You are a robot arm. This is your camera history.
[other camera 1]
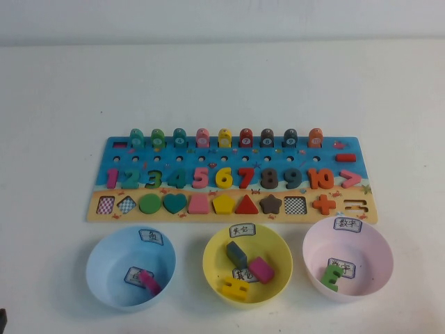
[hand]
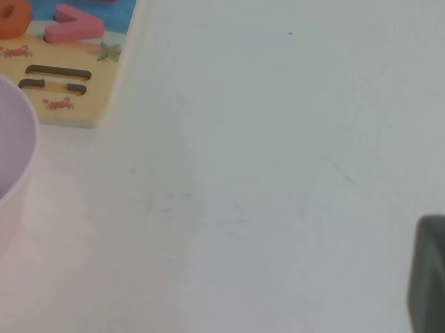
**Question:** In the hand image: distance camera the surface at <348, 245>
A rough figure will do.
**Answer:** 29 centimetres or so.

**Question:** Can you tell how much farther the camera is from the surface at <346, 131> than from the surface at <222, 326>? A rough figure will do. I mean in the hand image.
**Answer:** About 10 centimetres further away.

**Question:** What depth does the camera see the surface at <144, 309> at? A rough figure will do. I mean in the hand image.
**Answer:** 26 centimetres or so.

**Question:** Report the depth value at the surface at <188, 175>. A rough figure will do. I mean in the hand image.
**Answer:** The depth is 32 centimetres.

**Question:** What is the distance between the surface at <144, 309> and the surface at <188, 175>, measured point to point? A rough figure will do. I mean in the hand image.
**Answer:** 8 centimetres

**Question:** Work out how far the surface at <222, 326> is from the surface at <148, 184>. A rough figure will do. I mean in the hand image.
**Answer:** It comes to 9 centimetres.

